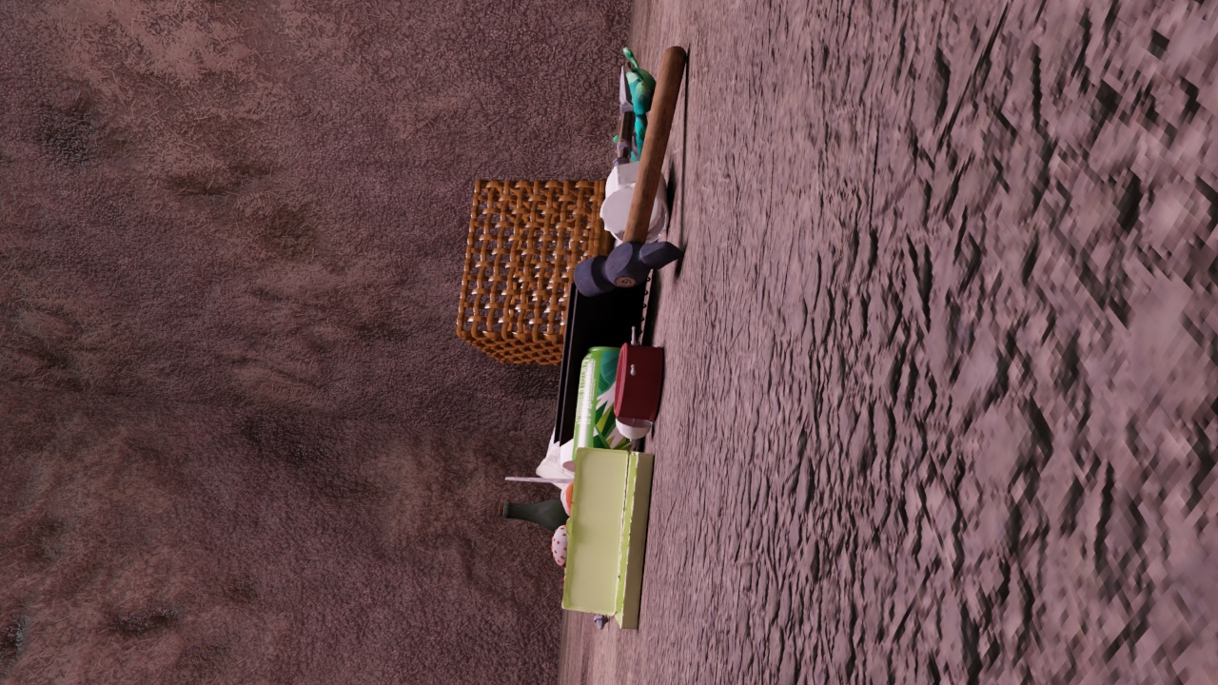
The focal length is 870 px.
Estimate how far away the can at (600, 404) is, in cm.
108.3
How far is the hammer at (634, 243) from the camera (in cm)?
96.1
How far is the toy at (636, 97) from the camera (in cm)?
142.1
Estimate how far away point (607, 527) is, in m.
0.940
